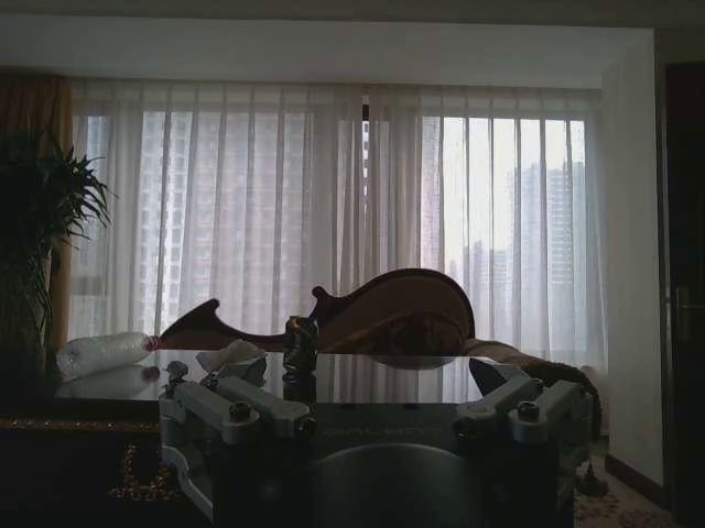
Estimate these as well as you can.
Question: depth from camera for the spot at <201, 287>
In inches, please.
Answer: It's 108 in away.

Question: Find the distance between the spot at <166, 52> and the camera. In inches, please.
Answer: Roughly 90 in from the viewpoint.

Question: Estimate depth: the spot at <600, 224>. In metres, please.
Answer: It's roughly 2.79 m from the lens.

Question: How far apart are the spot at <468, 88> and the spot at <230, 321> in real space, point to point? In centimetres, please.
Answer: Roughly 218 cm.

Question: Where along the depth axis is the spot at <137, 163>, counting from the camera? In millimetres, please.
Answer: I'd say 2785 mm.

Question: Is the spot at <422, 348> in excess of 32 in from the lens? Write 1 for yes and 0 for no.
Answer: 1

